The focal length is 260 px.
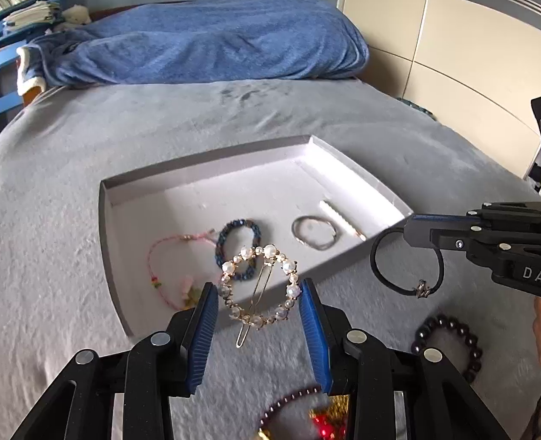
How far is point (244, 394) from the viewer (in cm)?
14.4

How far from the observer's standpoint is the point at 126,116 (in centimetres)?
45.9

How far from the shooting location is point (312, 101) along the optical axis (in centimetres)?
64.5

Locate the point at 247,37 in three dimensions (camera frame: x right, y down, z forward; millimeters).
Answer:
(-82, -697, 823)

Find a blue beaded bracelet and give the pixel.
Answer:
(236,230)

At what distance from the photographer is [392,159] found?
1.430 feet

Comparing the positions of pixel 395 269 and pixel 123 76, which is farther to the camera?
pixel 123 76

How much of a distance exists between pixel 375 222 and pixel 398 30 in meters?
1.632

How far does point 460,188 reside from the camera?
40.2 centimetres

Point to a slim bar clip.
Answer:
(341, 220)

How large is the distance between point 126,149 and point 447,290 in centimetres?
47.5

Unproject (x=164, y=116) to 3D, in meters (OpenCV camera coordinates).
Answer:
(-0.211, -0.210, 0.467)

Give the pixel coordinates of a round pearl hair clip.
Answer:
(260, 251)

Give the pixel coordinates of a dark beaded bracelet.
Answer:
[473, 343]

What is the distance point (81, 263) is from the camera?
0.197 metres

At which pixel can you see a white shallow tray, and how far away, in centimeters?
[104,241], 18.6 centimeters

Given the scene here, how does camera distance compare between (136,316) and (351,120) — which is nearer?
(136,316)

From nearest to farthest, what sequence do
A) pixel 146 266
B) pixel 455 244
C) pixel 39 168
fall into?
pixel 455 244 < pixel 146 266 < pixel 39 168

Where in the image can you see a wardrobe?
[473, 49]

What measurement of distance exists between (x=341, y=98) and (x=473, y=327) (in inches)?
28.31

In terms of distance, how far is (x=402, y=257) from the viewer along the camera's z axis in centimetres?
25.5

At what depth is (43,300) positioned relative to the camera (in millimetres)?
158

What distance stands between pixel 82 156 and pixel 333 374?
44.2cm
